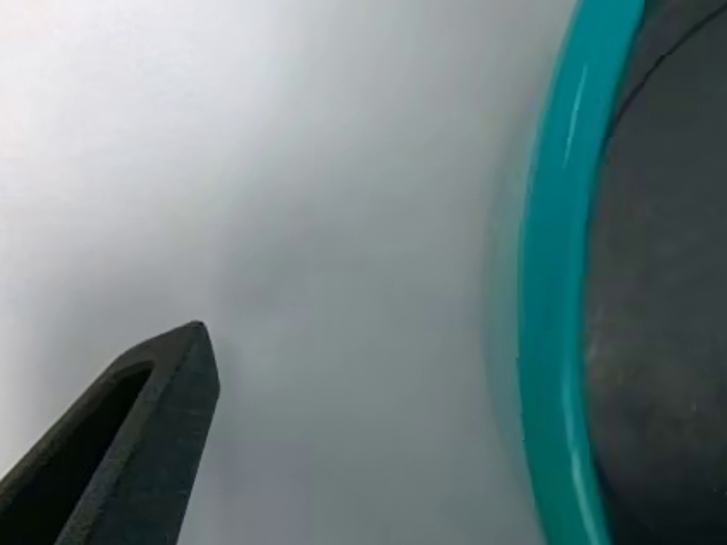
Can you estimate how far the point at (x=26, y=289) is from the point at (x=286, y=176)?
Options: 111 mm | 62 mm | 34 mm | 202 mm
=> 34 mm
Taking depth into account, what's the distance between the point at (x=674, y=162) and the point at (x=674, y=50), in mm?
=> 14 mm.
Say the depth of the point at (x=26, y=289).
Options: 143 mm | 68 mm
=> 143 mm
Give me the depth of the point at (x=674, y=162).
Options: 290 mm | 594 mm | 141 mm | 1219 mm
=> 141 mm
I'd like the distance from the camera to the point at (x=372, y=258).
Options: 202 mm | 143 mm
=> 143 mm
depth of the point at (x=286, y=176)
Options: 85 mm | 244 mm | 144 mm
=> 144 mm
